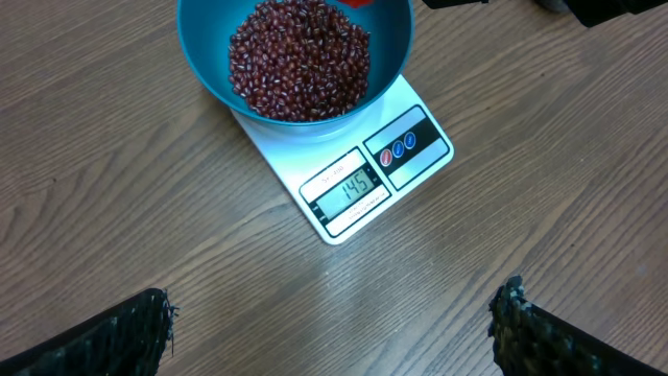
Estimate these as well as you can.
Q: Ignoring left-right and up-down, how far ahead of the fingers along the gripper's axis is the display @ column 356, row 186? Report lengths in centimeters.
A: 20.4 cm
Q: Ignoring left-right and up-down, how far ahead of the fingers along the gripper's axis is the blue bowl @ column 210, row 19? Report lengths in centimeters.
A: 22.2 cm
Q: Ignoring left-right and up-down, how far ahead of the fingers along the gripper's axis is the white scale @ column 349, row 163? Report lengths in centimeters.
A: 21.4 cm
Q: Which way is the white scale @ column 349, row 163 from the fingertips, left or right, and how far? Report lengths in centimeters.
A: right: 1.3 cm
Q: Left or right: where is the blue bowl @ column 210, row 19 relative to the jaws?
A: left
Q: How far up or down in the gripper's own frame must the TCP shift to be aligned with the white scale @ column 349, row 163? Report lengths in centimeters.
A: down: 4.1 cm
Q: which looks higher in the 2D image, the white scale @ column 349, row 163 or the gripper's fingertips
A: the white scale @ column 349, row 163
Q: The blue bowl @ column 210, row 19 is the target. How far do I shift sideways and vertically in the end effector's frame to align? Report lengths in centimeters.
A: left: 9.7 cm, up: 7.6 cm
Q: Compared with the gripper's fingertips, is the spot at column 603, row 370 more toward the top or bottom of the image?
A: bottom
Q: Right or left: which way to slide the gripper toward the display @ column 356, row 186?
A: right
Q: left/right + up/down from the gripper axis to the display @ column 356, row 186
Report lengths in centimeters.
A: right: 1.9 cm, down: 6.0 cm
